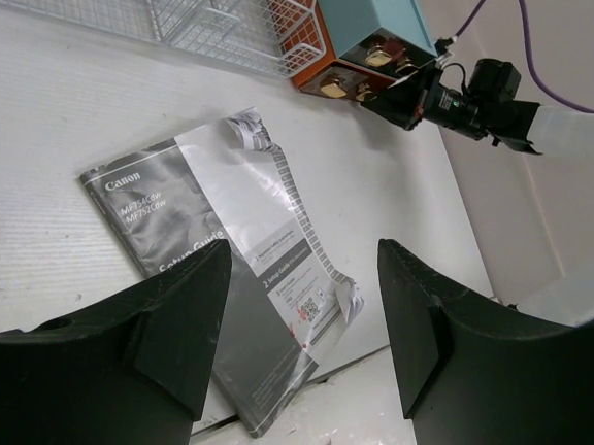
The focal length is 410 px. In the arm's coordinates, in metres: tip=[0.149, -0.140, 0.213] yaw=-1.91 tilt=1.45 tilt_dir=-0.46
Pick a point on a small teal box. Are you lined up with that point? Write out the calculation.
Small teal box: pixel (370, 9)
Where the gripper would land if lowered vertically: (95, 333)
Error right in the image ≈ 0.165 m
Error up in the image ≈ 0.369 m
Image right, in the arm's axes = (cos(yaw), sin(yaw)) = (cos(-1.91), sin(-1.91)) = (-0.333, -0.943)
Image up, in the arm's axes = (-sin(yaw), cos(yaw)) = (0.943, -0.333)
Move = error right × image right + error up × image up = 0.165 × (-0.333, -0.943) + 0.369 × (0.943, -0.333) = (0.293, -0.278) m
New position = tip + move = (0.149, -0.140) + (0.293, -0.278) = (0.442, -0.418) m
Length of the move = √(0.293² + (-0.278)²) = 0.404 m
Lined up (within 0.02 m)? 0.404 ≥ 0.02, so no
